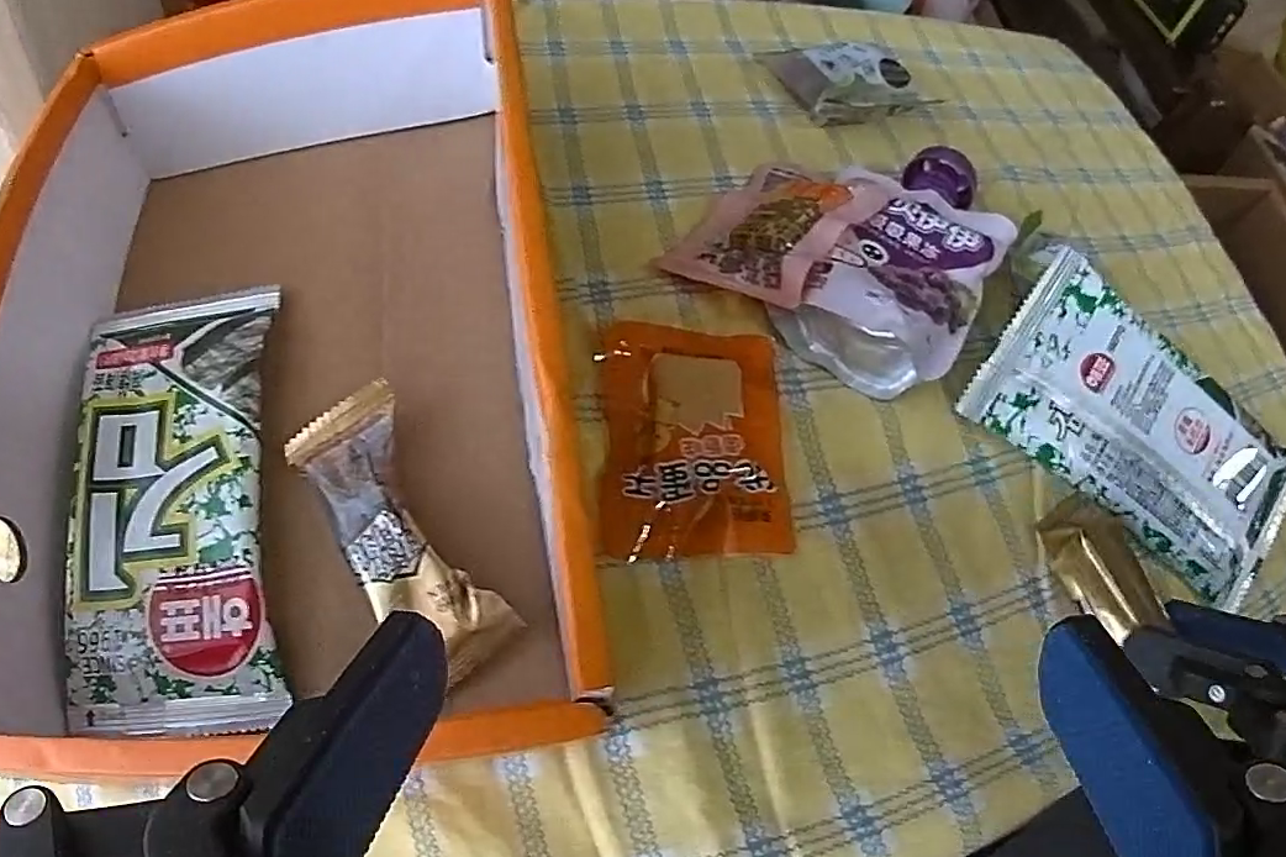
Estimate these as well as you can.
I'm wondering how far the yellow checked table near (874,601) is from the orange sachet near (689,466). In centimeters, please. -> Somewhere around 7.0 centimeters.
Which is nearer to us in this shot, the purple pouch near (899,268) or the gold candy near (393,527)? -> The gold candy, I think.
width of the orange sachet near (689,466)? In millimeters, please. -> Around 55 millimeters across.
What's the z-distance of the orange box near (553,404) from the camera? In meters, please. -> 0.151 meters.
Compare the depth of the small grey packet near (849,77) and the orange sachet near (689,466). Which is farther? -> The farther one is the small grey packet.
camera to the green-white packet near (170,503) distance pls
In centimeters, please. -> 17.7 centimeters from the camera.
